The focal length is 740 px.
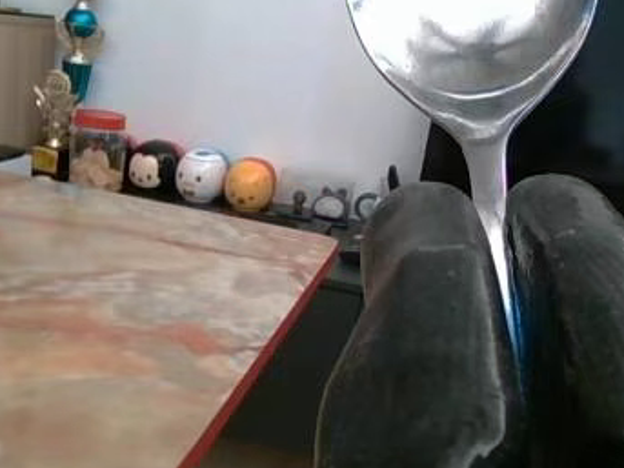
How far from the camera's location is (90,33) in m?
1.59

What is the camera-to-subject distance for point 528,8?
0.355 feet

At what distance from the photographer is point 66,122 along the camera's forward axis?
1.57 meters

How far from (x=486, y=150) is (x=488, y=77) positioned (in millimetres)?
12

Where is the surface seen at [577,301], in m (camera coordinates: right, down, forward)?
(0.025, 0.006, 0.067)

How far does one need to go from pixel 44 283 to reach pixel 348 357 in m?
0.60

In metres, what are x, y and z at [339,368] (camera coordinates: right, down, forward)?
(0.003, 0.013, 0.070)

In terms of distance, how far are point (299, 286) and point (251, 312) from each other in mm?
99

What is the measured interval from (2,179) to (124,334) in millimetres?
492

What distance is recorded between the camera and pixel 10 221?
0.80m

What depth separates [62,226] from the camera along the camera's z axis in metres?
0.81

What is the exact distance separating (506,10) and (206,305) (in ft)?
1.79

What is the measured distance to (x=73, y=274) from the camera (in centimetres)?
66.2

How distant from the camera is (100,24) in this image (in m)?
1.60

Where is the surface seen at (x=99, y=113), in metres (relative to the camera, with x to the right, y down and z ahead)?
(-0.408, -0.233, 1.480)

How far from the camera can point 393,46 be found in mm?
110

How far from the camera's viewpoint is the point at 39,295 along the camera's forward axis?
0.60 metres

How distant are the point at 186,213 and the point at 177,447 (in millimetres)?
524
